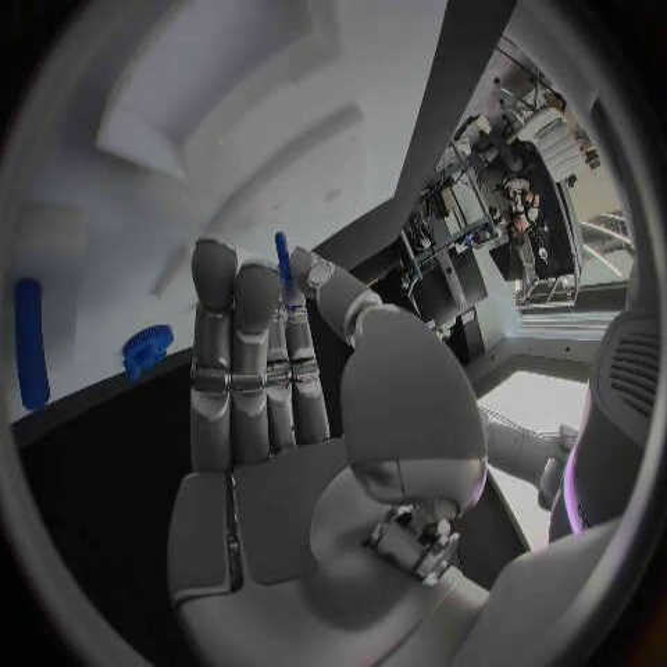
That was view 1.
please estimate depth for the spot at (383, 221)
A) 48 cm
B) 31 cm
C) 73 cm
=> B)
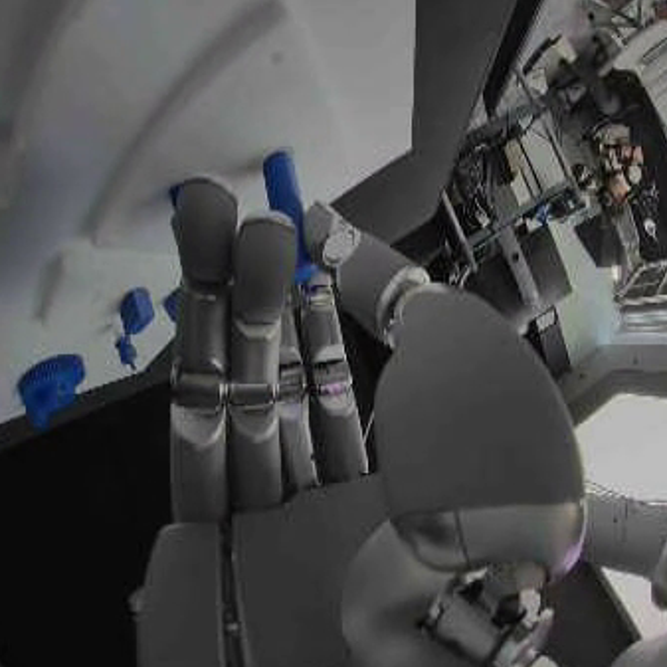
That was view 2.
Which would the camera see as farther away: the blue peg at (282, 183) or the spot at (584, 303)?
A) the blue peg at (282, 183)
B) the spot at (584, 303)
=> B)
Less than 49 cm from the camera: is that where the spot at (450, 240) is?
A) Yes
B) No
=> B)
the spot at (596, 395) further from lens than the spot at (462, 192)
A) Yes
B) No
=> A)
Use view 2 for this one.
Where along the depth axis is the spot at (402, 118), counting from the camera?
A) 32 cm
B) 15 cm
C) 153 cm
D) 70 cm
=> B)
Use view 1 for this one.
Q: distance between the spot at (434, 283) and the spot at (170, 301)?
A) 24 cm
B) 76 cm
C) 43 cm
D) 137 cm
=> D)
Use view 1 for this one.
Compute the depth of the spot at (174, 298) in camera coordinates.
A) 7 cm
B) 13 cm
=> B)
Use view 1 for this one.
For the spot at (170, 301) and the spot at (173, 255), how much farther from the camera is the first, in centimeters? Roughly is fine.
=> 4 cm
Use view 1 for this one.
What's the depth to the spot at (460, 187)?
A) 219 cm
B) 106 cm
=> A)
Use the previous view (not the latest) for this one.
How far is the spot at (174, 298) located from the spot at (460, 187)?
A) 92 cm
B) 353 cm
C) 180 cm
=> B)
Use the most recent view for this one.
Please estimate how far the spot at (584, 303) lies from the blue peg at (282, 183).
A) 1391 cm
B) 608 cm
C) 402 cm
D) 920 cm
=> C)
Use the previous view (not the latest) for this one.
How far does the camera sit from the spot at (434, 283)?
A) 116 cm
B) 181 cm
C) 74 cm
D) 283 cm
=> A)
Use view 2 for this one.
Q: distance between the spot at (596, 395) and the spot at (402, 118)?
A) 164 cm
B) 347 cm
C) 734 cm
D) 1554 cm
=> B)
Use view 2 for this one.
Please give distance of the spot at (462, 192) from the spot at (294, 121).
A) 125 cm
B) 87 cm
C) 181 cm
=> A)
